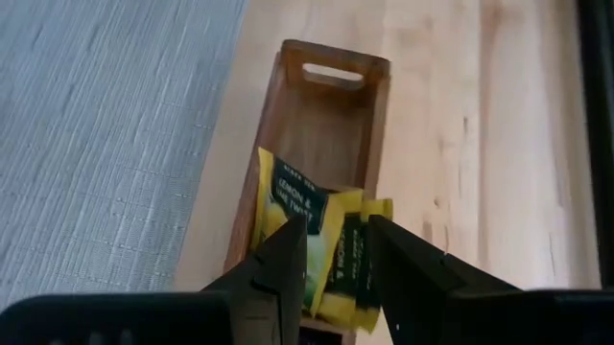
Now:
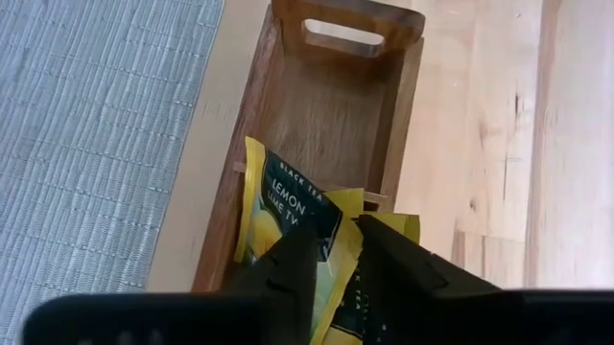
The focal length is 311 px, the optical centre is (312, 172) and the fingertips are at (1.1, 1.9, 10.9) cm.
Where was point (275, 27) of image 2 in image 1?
[282, 68]
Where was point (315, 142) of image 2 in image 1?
[312, 152]
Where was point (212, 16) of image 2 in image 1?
[226, 56]
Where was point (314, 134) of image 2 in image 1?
[311, 146]
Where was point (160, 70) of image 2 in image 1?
[184, 100]
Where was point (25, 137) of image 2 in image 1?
[70, 156]
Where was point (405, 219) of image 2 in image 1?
[383, 204]
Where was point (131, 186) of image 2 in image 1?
[161, 194]
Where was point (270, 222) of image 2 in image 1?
[279, 212]
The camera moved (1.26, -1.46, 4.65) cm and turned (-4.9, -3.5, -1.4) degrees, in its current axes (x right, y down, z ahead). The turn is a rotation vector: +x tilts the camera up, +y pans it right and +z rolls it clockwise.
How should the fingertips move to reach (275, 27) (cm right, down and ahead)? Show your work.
Same point in image 1: (282, 68)
Lens distortion: small
Without the rotation = (282, 68) rotated by (4.9, 3.5, 1.4) degrees = (303, 37)
Shift in x = 303 - 275 = 28 px
Pixels from centre = 303 - 312 = -9 px
Depth = (focal length * move right - pixels from centre * move ahead) / shift = (311 * 1.26 - (-9) * 4.65) / 28 = (391.86 - (-41.85)) / 28 = 433.71 / 28 = 15.5 cm
Right of the camera = (x - centre x) * depth / focal length = (275 - 312) * 15.5 / 311 = -1.8 cm
Down from the camera = (y - centre y) * depth / focal length = (27 - 172) * 15.5 / 311 = -7.2 cm
From the fingertips = (right, down, depth) - fingertips = (-1.8, -7.2, 15.5) - (1.1, 1.9, 10.9) = (-2.9, -9.1, 4.6) cm
Between the fingers? no
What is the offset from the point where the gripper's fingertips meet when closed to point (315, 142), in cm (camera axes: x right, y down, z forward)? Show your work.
Same point in image 1: (312, 152)
Lens distortion: small
Without the rotation = (312, 152) rotated by (4.9, 3.5, 1.4) degrees = (332, 125)
Shift in x = 332 - 315 = 17 px
Pixels from centre = 332 - 312 = 20 px
Depth = (focal length * move right - pixels from centre * move ahead) / shift = (311 * 1.26 - 20 * 4.65) / 17 = (391.86 - 93) / 17 = 298.86 / 17 = 17.6 cm
Right of the camera = (x - centre x) * depth / focal length = (315 - 312) * 17.6 / 311 = 0.2 cm
Down from the camera = (y - centre y) * depth / focal length = (142 - 172) * 17.6 / 311 = -1.7 cm
From the fingertips = (right, down, depth) - fingertips = (0.2, -1.7, 17.6) - (1.1, 1.9, 10.9) = (-0.9, -3.6, 6.7) cm
Between the fingers? no
